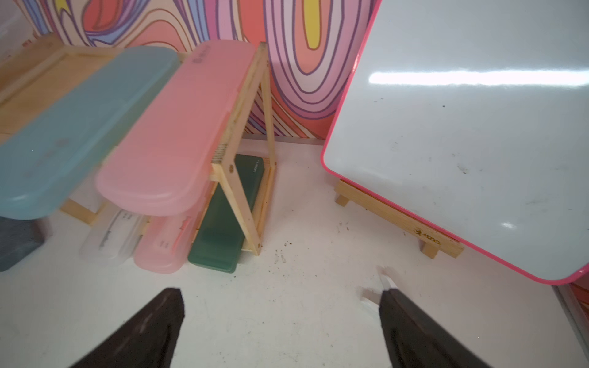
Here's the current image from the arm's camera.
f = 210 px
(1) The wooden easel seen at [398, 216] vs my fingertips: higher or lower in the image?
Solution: higher
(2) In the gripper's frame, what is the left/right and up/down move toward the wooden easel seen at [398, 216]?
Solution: 172 millimetres right and 96 millimetres down
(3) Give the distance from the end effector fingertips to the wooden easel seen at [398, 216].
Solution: ~281 millimetres
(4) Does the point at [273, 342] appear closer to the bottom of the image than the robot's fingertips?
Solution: yes
